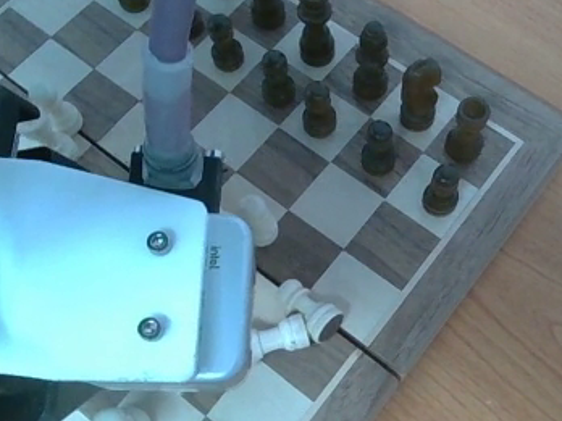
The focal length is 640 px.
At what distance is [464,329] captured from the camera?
275 millimetres

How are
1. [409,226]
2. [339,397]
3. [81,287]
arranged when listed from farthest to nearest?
1. [409,226]
2. [339,397]
3. [81,287]

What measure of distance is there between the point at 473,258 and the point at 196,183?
147 millimetres

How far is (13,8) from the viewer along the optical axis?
1.126ft

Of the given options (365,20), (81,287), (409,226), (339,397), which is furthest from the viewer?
(365,20)

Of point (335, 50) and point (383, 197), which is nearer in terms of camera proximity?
point (383, 197)

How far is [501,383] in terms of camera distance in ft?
0.86

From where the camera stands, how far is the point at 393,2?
0.35m

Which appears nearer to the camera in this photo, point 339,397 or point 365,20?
point 339,397

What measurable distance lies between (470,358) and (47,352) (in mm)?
190

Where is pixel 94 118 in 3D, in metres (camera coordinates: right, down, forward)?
(-0.086, -0.042, 0.311)

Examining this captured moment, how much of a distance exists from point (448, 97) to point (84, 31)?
0.598 feet

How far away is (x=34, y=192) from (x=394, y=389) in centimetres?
16.0

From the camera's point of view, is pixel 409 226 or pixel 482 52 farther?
pixel 482 52

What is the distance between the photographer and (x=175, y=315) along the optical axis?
0.14 meters

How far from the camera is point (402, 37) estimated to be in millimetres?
313

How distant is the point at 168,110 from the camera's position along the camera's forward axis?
13.7cm

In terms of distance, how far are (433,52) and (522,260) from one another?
110mm

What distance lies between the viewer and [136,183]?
6.28 inches

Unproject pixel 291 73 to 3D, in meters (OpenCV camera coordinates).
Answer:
(0.006, -0.065, 0.310)

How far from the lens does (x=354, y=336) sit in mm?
255

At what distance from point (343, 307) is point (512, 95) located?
0.13 m

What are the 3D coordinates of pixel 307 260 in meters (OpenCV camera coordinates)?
(0.012, 0.022, 0.270)
